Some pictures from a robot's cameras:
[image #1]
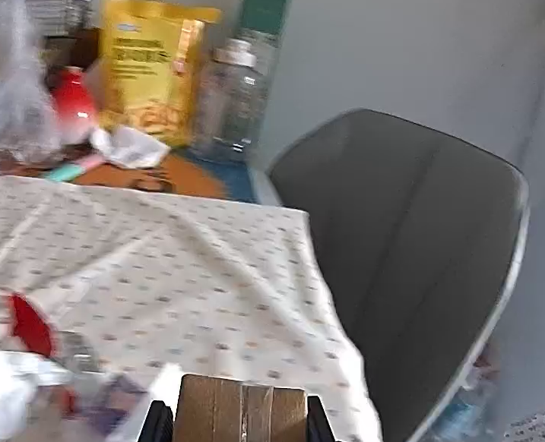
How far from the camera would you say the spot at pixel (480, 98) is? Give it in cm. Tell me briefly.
I'd estimate 107.8 cm.
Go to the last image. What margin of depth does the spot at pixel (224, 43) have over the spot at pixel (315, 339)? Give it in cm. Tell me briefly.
Estimated 49.4 cm.
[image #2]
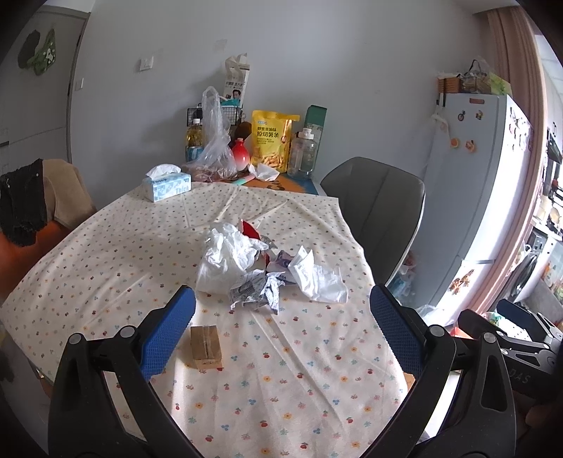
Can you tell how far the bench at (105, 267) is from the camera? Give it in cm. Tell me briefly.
The camera is 28.2 cm from the bench at (105, 267).
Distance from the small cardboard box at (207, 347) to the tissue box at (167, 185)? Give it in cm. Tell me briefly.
It comes to 49.9 cm.
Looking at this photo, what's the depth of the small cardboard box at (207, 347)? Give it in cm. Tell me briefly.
Approximately 19.1 cm.
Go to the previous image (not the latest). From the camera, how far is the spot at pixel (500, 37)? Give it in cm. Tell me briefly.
Somewhere near 102.0 cm.
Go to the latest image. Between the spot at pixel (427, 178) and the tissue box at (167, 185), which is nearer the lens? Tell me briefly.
The tissue box at (167, 185) is nearer the lens.
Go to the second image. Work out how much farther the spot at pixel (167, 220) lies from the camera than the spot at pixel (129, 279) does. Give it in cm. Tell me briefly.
Depth difference is 18.3 cm.
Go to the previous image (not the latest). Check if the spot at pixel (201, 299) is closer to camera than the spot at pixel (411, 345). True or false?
True.
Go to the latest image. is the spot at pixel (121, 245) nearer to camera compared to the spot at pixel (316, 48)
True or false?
True.
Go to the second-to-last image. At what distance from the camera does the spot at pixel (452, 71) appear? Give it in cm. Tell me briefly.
About 105.1 cm.
